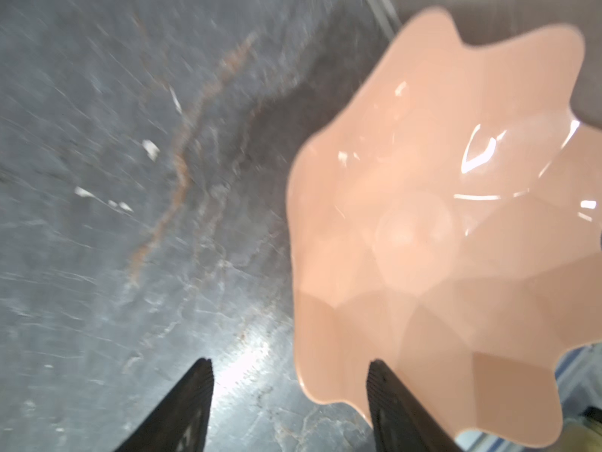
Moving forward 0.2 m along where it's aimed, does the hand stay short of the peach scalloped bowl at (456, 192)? No
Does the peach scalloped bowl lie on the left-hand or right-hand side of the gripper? Right
